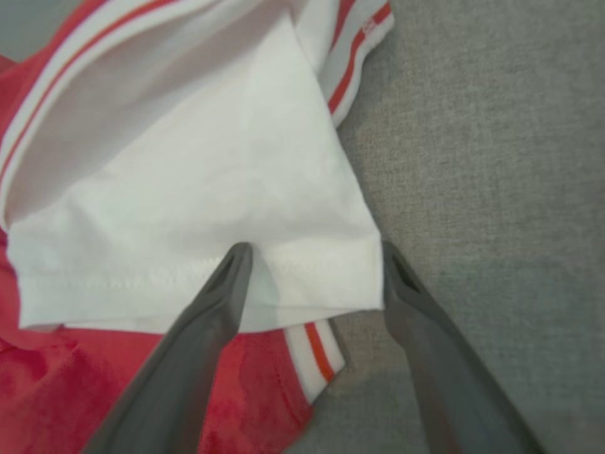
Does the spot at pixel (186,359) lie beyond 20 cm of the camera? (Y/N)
N

